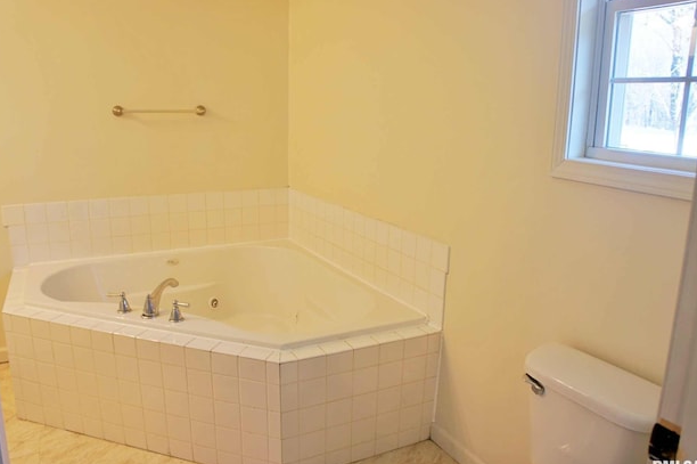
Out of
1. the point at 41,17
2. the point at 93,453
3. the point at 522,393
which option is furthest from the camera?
the point at 41,17

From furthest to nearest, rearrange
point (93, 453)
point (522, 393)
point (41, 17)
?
point (41, 17)
point (93, 453)
point (522, 393)

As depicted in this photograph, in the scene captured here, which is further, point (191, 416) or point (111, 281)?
point (111, 281)

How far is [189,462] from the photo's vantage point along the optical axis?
2346 millimetres

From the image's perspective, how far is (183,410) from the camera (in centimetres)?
230

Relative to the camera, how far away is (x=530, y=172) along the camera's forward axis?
6.29 feet

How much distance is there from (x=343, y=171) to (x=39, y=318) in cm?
160

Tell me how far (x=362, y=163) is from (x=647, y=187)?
1.51 m

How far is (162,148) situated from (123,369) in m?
1.43

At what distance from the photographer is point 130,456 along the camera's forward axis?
2365 millimetres

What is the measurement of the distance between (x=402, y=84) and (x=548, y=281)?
110cm

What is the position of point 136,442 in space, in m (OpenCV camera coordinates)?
(-0.92, 0.91, 2.42)

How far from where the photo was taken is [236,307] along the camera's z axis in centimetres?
343

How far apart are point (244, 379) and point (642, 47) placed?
1.75 metres

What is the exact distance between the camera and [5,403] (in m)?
2.75

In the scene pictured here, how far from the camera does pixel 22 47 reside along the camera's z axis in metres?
2.90

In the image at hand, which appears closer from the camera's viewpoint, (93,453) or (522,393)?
(522,393)

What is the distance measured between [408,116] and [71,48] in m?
1.86

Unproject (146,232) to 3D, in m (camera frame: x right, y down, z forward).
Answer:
(-1.20, 0.00, 3.34)

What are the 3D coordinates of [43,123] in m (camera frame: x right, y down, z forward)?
(-1.63, -0.58, 3.02)

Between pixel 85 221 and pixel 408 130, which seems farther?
pixel 85 221

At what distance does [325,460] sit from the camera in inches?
90.0

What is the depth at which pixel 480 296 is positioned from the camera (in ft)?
7.14
